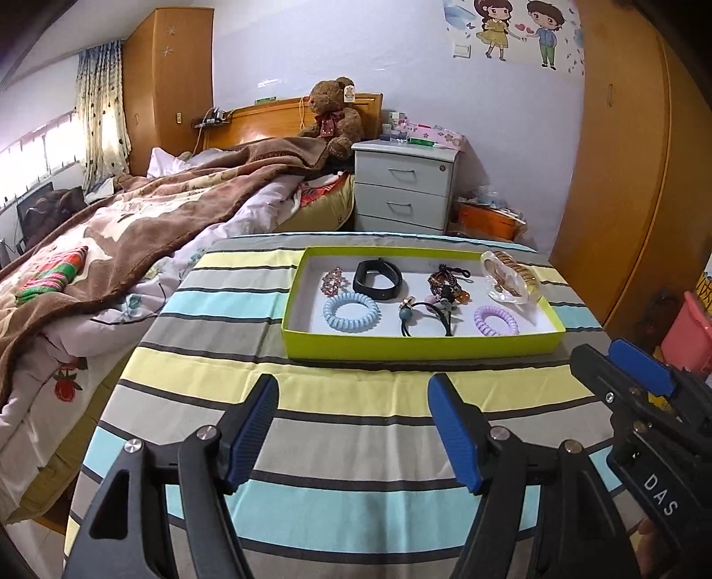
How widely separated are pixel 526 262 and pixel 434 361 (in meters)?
0.289

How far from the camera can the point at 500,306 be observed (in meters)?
0.294

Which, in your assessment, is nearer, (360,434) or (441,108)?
(360,434)

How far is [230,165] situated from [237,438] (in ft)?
4.494

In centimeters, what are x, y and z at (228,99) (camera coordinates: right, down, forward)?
(-94.4, -158.1, 148.7)

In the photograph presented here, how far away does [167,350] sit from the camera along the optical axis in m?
0.232

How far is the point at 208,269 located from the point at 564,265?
1354mm

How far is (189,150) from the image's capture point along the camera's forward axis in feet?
5.197

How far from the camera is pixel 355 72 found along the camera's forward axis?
3.641 feet

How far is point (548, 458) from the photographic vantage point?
0.061 meters

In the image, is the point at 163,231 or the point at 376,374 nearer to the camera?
the point at 376,374

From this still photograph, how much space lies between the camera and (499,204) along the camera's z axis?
1153 mm

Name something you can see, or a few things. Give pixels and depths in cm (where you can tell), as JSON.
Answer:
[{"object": "beaded bracelet", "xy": [450, 283]}, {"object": "blue coil hair tie", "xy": [351, 310]}, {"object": "black band", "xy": [377, 276]}, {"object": "white nightstand", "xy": [405, 187], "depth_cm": 96.9}, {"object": "brown blanket", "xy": [111, 232]}, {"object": "lime-green tray", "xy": [423, 345], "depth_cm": 21.6}]

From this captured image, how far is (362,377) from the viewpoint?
220 millimetres

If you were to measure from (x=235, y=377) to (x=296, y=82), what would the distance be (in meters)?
1.812

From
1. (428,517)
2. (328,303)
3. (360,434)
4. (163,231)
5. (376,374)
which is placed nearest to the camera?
(428,517)

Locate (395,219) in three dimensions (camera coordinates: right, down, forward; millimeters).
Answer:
(178, -353, 1067)

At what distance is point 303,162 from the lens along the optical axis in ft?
3.282
